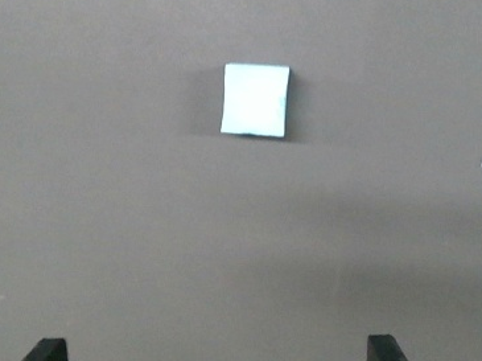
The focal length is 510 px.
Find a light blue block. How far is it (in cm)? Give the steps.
Position in the image: (255, 87)
Edge pixels: (252, 134), (257, 65)
Size in pixels = sqrt((257 - 252)**2 + (134 - 65)**2) = 69 px
Physical size ~ 6.8 cm
Distance = focal length * physical size / size in pixels = 510 * 6.8 / 69 = 50.3 cm
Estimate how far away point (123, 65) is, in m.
0.52
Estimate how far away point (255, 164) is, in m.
0.54
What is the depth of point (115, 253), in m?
0.57
